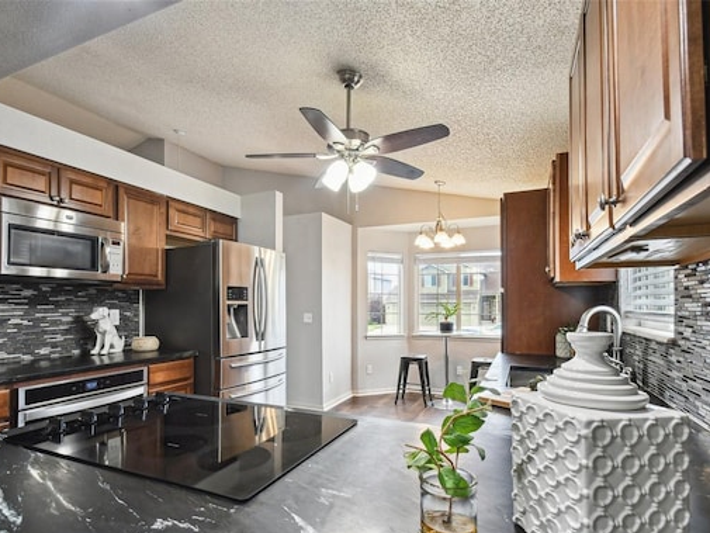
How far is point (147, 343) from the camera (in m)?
3.239
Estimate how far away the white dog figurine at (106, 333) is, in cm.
303.7
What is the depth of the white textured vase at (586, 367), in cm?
58.3
